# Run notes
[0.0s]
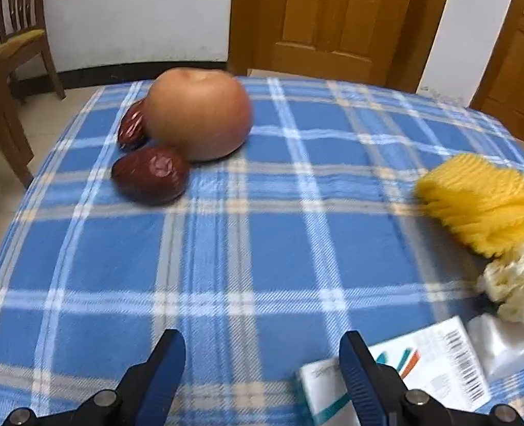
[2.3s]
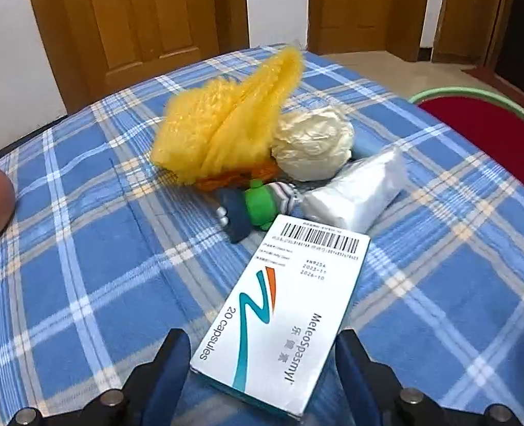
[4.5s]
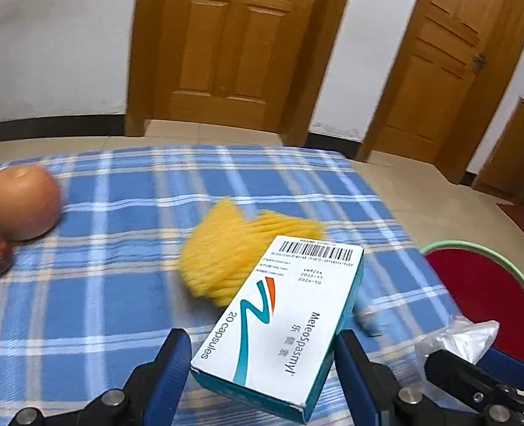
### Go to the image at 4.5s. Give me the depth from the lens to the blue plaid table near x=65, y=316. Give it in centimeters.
The picture puts the blue plaid table near x=65, y=316 at a depth of 19 cm.

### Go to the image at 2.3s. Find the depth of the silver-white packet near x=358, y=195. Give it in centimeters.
The depth of the silver-white packet near x=358, y=195 is 17 cm.

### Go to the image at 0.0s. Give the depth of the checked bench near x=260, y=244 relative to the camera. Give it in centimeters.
From the lens, the checked bench near x=260, y=244 is about 18 cm away.

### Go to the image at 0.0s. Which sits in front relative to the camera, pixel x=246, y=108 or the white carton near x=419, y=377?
Comparing pixel x=246, y=108 and the white carton near x=419, y=377, the smaller distance from the camera belongs to the white carton near x=419, y=377.

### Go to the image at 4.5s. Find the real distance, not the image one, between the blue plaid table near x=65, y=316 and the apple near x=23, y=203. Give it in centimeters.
The vector from the blue plaid table near x=65, y=316 to the apple near x=23, y=203 has a length of 10 cm.

